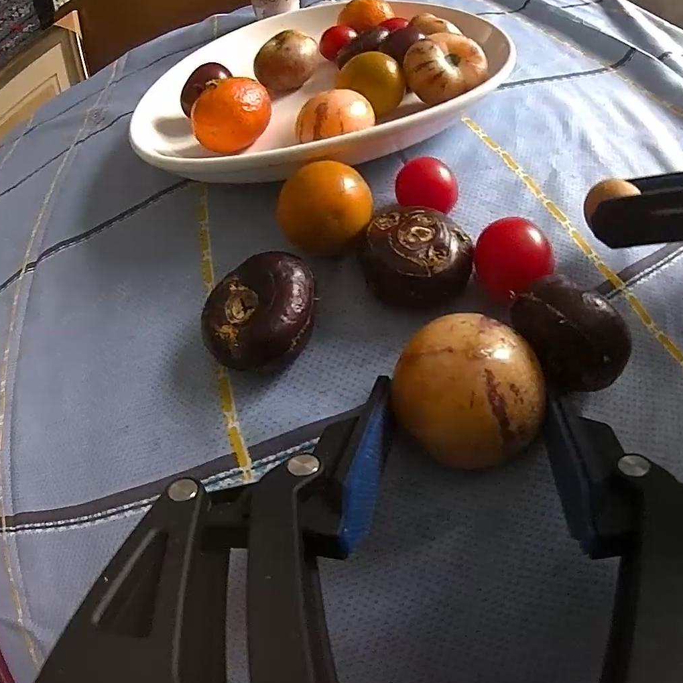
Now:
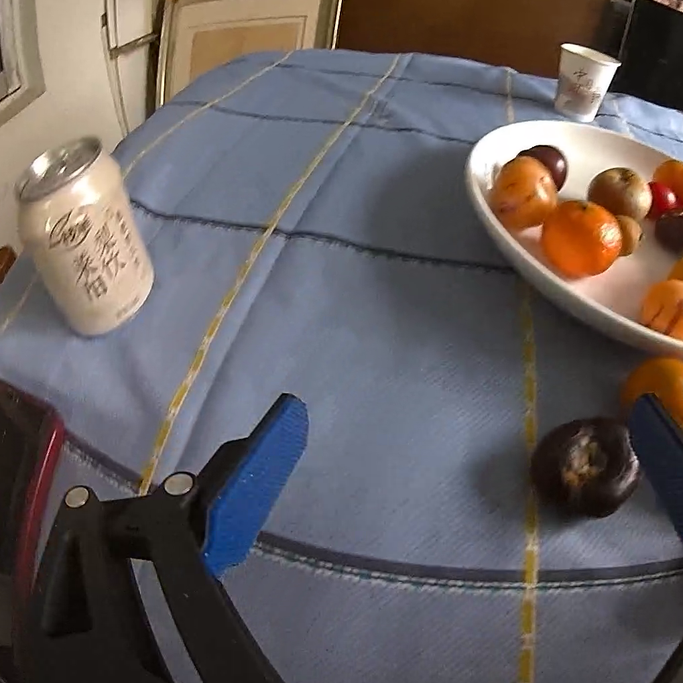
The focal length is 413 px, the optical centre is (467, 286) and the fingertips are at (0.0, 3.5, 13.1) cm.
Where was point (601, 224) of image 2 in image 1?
[236, 90]
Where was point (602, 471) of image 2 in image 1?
[255, 311]
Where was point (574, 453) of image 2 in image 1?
[225, 306]
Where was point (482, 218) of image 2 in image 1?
[139, 154]
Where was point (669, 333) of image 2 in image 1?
[313, 140]
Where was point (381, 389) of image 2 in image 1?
[96, 341]
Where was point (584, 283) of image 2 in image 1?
[251, 148]
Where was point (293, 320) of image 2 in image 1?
[41, 327]
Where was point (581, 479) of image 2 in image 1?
[235, 329]
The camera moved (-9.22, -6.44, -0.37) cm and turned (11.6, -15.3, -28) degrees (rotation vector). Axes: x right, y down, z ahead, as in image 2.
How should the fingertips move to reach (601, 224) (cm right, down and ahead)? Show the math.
Match in image 1: (236, 90)
Lens distortion: too large to triangulate
Depth ≈ 21.6 cm
Right of the camera ≈ 7.3 cm
Down from the camera ≈ -3.4 cm
From the fingertips = (right, down, depth) − fingertips = (7.3, -3.4, 21.6) − (0.0, 3.5, 13.1) = (7.3, -6.9, 8.5) cm
Is that point where the fingertips would close? no
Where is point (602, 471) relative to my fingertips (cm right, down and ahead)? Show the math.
Match in image 1: (255, 311)
Lens distortion: too large to triangulate
Depth ≈ 14.5 cm
Right of the camera ≈ 5.3 cm
Down from the camera ≈ 7.3 cm
From the fingertips = (right, down, depth) − fingertips = (5.3, 7.3, 14.5) − (0.0, 3.5, 13.1) = (5.3, 3.8, 1.4) cm
Is that point where the fingertips would close? no
